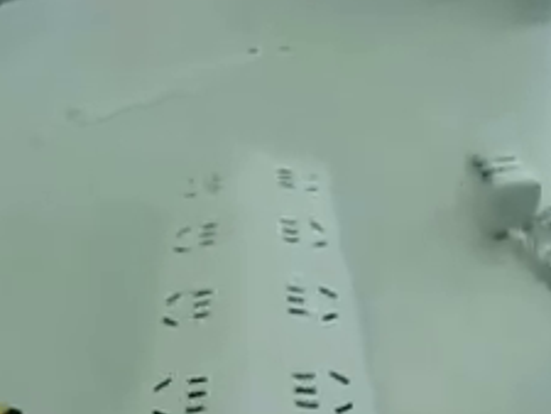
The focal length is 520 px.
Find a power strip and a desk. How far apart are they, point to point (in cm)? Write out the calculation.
Power strip: pixel (255, 339), depth ≈ 19.5 cm
Desk: pixel (47, 170), depth ≈ 35.3 cm
Difference in the image plane ≈ 17.8 cm
Depth difference = 35.3 − 19.5 = 15.8 cm
Distance = √(difference in the image plane² + depth difference²) = √(17.8² + 15.8²) = 23.8 cm
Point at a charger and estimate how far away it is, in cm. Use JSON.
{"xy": [505, 189], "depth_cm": 27.6}
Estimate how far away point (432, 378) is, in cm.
21.1
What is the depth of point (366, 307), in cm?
24.9
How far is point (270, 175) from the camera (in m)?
0.29
